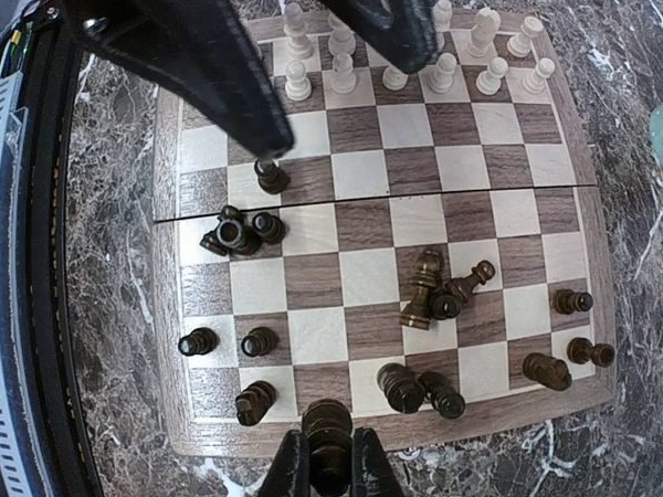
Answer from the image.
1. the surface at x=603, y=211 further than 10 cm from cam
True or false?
true
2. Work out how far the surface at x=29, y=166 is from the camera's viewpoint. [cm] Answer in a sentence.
The camera sees the surface at x=29, y=166 at a depth of 24.9 cm.
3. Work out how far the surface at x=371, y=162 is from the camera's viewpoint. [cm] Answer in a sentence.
The camera sees the surface at x=371, y=162 at a depth of 21.3 cm.
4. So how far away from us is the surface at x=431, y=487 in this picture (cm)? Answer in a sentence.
Relative to the camera, the surface at x=431, y=487 sits at a depth of 21.0 cm.
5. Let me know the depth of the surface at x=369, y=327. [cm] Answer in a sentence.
The range from the camera to the surface at x=369, y=327 is 20.1 cm.
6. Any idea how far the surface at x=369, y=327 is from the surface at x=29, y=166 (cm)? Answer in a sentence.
distance from the surface at x=369, y=327 to the surface at x=29, y=166 is roughly 30.6 cm
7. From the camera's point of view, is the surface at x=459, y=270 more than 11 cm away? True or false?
true
